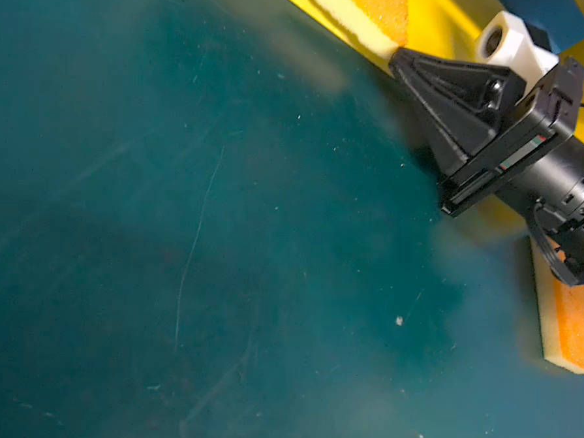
> What distance separates the point at [24, 27] from the camera?
(A) 0.165 m (B) 0.275 m
A
> How far back from the lens is the point at [410, 205]?
(A) 0.293 m (B) 0.871 m (C) 0.170 m (D) 0.505 m
A
> What is the depth value of the point at [117, 121]?
(A) 0.177 m (B) 0.098 m (C) 0.321 m (D) 0.582 m
A
